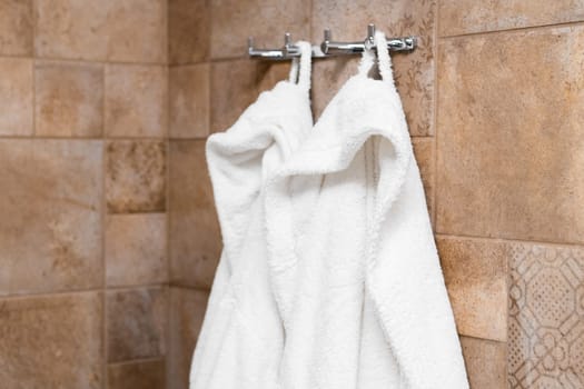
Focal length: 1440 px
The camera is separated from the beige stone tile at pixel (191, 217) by 3.0 meters.
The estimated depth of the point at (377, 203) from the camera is 2.4 meters.
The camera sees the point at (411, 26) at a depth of 2.5 meters.
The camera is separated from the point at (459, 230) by 2.5 meters.
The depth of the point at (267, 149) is 2.6 meters.
